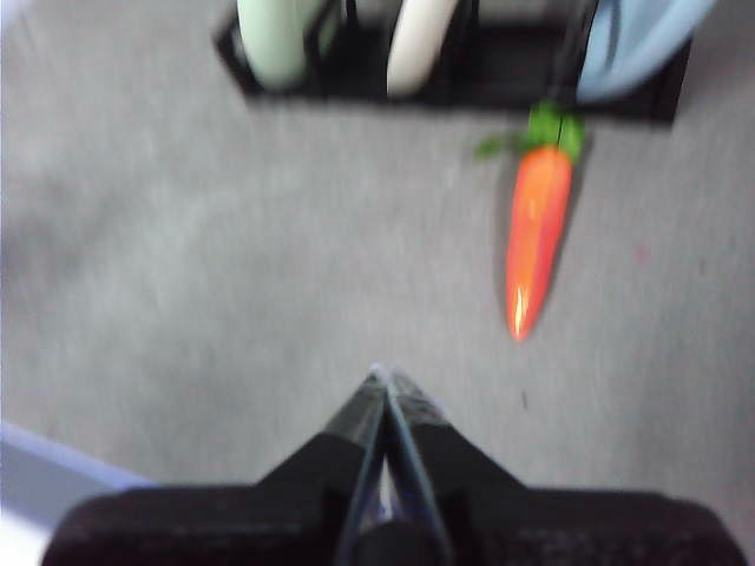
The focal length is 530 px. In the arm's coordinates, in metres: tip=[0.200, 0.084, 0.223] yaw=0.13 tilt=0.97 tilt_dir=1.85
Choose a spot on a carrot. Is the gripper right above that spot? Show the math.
Carrot: pixel (538, 231)
Spot straight below the gripper: (459, 526)
Error right in the image ≈ 0.068 m
Error up in the image ≈ 0.176 m
Image right, in the arm's axes = (cos(yaw), sin(yaw)) = (cos(0.13), sin(0.13)) = (0.992, 0.130)
Image up, in the arm's axes = (-sin(yaw), cos(yaw)) = (-0.130, 0.992)
Move = error right × image right + error up × image up = 0.068 × (0.992, 0.130) + 0.176 × (-0.130, 0.992) = (0.045, 0.183) m
Goal = tip + move = (0.200, 0.084) + (0.045, 0.183) = (0.245, 0.267) m
Distance to move = √(0.045² + 0.183²) = 0.188 m
Lined up (within 0.02 m)? 0.188 ≥ 0.02, so no
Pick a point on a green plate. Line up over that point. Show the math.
Green plate: pixel (280, 35)
Spot straight below the gripper: (459, 526)
Error right in the image ≈ -0.113 m
Error up in the image ≈ 0.350 m
Image right, in the arm's axes = (cos(yaw), sin(yaw)) = (cos(0.13), sin(0.13)) = (0.992, 0.130)
Image up, in the arm's axes = (-sin(yaw), cos(yaw)) = (-0.130, 0.992)
Move = error right × image right + error up × image up = -0.113 × (0.992, 0.130) + 0.350 × (-0.130, 0.992) = (-0.158, 0.333) m
Goal = tip + move = (0.200, 0.084) + (-0.158, 0.333) = (0.042, 0.417) m
Distance to move = √((-0.158)² + 0.333²) = 0.369 m
Lined up already (within 0.02 m)? 0.369 ≥ 0.02, so no
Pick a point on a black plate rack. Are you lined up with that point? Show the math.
Black plate rack: pixel (354, 86)
Spot straight below the gripper: (459, 526)
Error right in the image ≈ -0.071 m
Error up in the image ≈ 0.370 m
Image right, in the arm's axes = (cos(yaw), sin(yaw)) = (cos(0.13), sin(0.13)) = (0.992, 0.130)
Image up, in the arm's axes = (-sin(yaw), cos(yaw)) = (-0.130, 0.992)
Move = error right × image right + error up × image up = -0.071 × (0.992, 0.130) + 0.370 × (-0.130, 0.992) = (-0.119, 0.358) m
Goal = tip + move = (0.200, 0.084) + (-0.119, 0.358) = (0.081, 0.442) m
Distance to move = √((-0.119)² + 0.358²) = 0.377 m
Lined up (within 0.02 m)? 0.377 ≥ 0.02, so no
